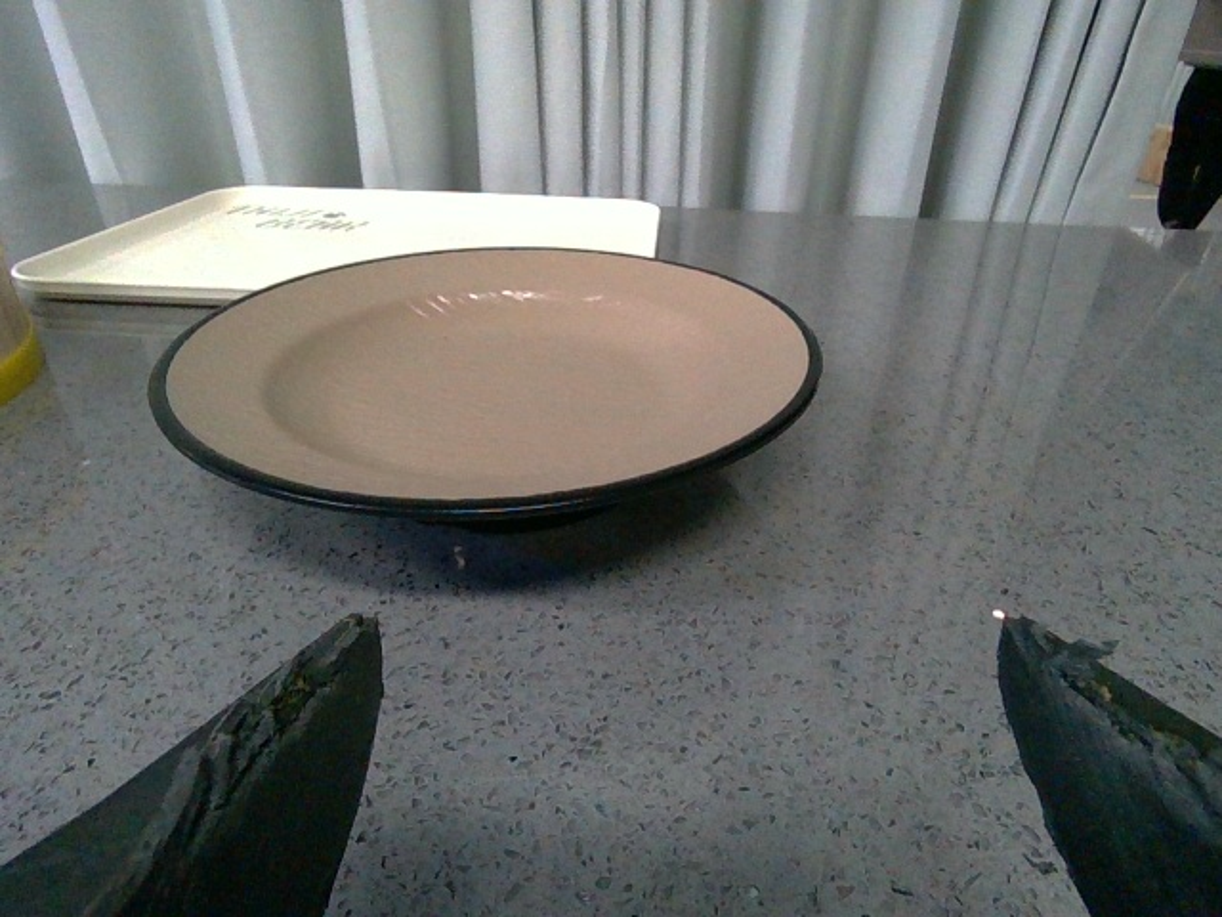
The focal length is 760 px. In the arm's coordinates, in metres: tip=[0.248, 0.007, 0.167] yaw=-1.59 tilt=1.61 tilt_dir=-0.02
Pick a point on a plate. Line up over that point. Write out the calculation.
Plate: pixel (487, 373)
Going straight down, the gripper lands: below the image
Error right in the image ≈ -0.060 m
Error up in the image ≈ 0.222 m
Image right, in the arm's axes = (cos(yaw), sin(yaw)) = (cos(-1.59), sin(-1.59)) = (-0.019, -1.000)
Image up, in the arm's axes = (-sin(yaw), cos(yaw)) = (1.000, -0.019)
Move = error right × image right + error up × image up = -0.060 × (-0.019, -1.000) + 0.222 × (1.000, -0.019) = (0.223, 0.056) m
Target = tip + move = (0.248, 0.007) + (0.223, 0.056) = (0.471, 0.063) m
Distance to move = √(0.223² + 0.056²) = 0.230 m
Lined up to begin with (within 0.02 m)? 0.230 ≥ 0.02, so no
